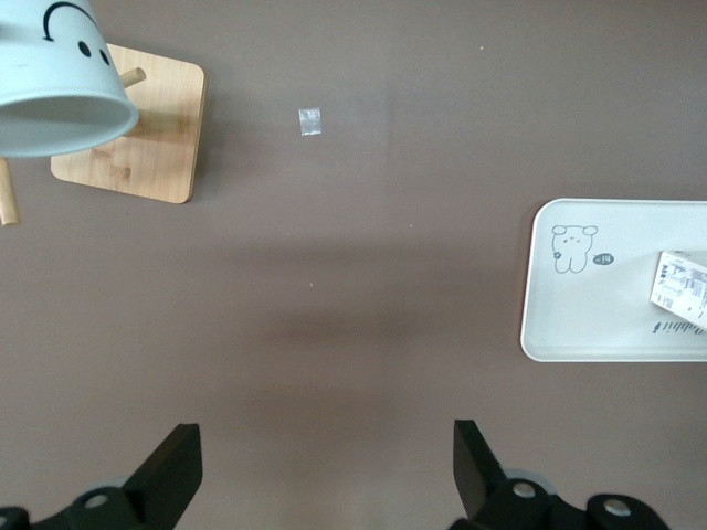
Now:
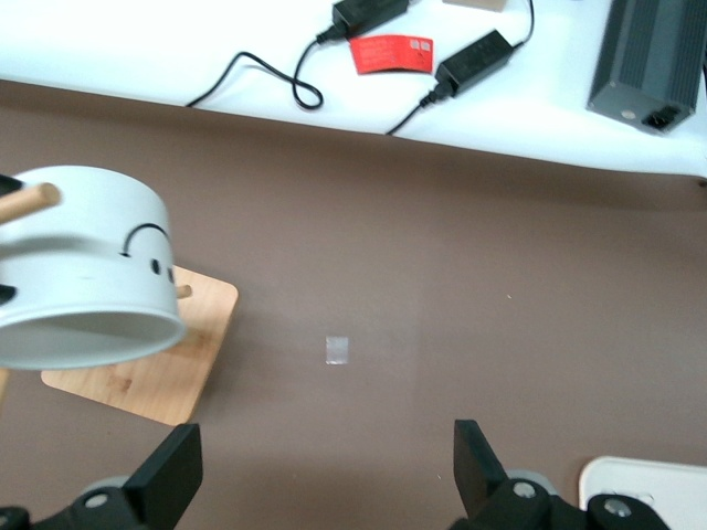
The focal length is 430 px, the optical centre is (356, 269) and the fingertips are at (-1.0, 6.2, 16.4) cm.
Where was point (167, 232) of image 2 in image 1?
[87, 10]
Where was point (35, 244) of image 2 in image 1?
out of view
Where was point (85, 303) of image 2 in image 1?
[30, 90]
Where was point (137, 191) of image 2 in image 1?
out of view
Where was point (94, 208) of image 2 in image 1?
out of view
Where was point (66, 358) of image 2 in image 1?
[48, 144]
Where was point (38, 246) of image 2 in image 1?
out of view
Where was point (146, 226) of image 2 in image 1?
[60, 6]
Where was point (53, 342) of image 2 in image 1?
[27, 132]
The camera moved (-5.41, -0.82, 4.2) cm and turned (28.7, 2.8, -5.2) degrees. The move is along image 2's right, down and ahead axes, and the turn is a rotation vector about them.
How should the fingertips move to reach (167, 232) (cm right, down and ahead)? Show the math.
Match in image 1: (87, 10)
Lens distortion: small
Without the rotation = (87, 10) rotated by (-28.7, -2.8, 5.2) degrees = (115, 228)
Disparity in x = 115 − 167 = -52 px
Pixels from centre = 115 − 356 = -241 px
Depth = (focal length × move right − pixels from centre × move ahead) / disparity = (430 × (-5.41) − (-241) × 4.2) / (-52) = (-2326.3 − (-1012.2)) / (-52) = -1314.1 / (-52) = 25.3 cm
Right of the camera = (x − centre x) × depth / focal length = (167 − 356) × 25.3 / 430 = -11.1 cm
Down from the camera = (y − centre y) × depth / focal length = (232 − 269) × 25.3 / 430 = -2.2 cm
From the fingertips = (right, down, depth) − fingertips = (-11.1, -2.2, 25.3) − (-1.0, 6.2, 16.4) = (-10.1, -8.4, 8.9) cm
Is that point where the fingertips would close? no
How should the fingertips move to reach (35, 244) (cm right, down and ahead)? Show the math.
Match in image 1: out of view, so can't triangulate
Estimated depth ≈ 19.6 cm
Right of the camera ≈ -14.8 cm
Down from the camera ≈ -1.2 cm
From the fingertips = (right, down, depth) − fingertips = (-14.8, -1.2, 19.6) − (-1.0, 6.2, 16.4) = (-13.8, -7.4, 3.2) cm
Is that point where the fingertips would close? no
